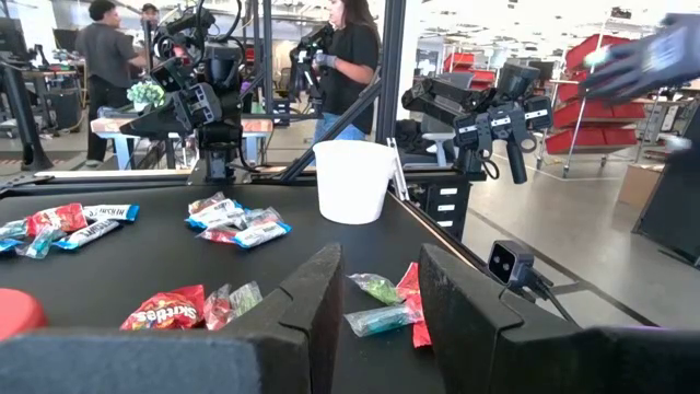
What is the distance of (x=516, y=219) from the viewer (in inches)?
124.60

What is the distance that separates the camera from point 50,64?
481.0 cm

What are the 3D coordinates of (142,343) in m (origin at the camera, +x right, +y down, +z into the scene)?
(-0.021, 0.014, 0.034)

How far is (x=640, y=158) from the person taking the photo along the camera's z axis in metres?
4.616

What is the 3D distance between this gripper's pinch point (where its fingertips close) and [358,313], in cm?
28.5

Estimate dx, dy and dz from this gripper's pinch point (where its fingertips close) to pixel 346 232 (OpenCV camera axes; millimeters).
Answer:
(-20, 34, 469)

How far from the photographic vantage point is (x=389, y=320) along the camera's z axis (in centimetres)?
36.3

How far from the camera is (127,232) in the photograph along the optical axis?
536 millimetres

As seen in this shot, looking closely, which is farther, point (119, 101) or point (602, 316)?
point (119, 101)

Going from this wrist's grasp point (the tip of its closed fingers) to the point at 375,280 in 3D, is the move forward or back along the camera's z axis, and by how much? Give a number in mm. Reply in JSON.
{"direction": "forward", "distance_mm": 321}

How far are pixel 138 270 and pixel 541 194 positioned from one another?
416.6cm

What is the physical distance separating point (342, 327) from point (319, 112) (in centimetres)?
173.0

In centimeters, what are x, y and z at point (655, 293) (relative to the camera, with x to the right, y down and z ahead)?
(187.3, 58.1, 215.9)

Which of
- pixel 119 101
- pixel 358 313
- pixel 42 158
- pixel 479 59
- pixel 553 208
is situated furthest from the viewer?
pixel 479 59

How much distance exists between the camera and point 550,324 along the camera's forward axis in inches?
2.38

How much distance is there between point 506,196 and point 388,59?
3.395 meters

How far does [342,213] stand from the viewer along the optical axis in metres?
0.609

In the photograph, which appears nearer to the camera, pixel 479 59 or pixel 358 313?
pixel 358 313

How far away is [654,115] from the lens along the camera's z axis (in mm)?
4435

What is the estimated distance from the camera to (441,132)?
2.444 metres

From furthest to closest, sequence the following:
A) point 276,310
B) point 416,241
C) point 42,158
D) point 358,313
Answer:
1. point 42,158
2. point 416,241
3. point 358,313
4. point 276,310

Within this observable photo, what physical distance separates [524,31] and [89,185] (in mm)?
4992

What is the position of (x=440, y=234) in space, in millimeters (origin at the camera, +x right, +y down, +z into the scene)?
(146, 58, 586)

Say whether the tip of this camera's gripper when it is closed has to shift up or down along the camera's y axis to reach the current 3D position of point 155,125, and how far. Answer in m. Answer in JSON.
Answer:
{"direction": "up", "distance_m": 0.130}

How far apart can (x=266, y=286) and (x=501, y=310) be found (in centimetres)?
39.2

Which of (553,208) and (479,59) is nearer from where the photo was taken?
(553,208)

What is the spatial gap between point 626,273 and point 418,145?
1.649 m
